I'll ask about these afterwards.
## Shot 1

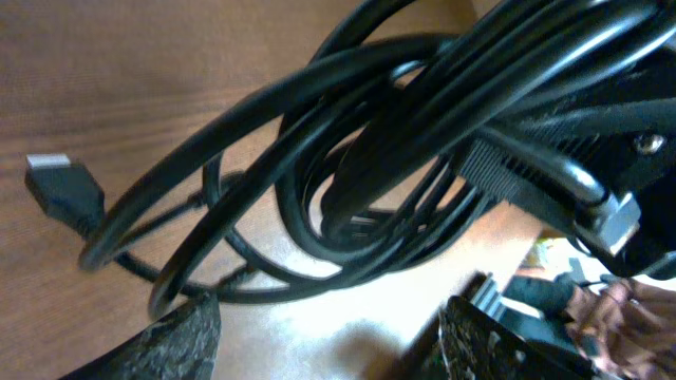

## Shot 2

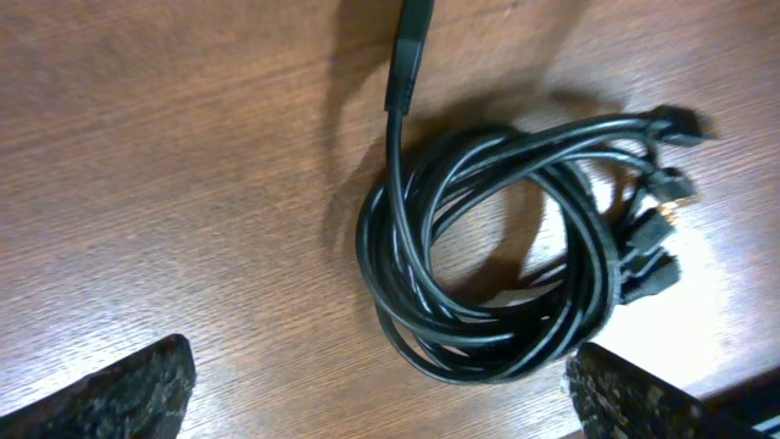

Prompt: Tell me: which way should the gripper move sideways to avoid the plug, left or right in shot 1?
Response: Right

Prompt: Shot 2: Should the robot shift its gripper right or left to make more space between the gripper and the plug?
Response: Left

